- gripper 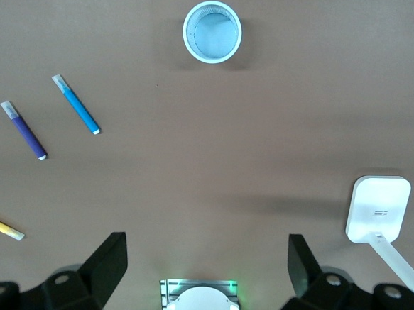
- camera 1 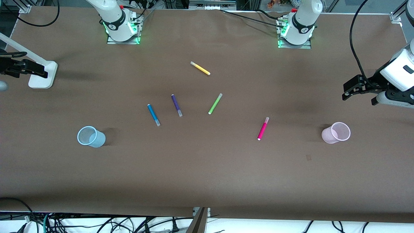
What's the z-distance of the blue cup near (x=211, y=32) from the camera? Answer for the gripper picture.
Maybe 50.4 centimetres.
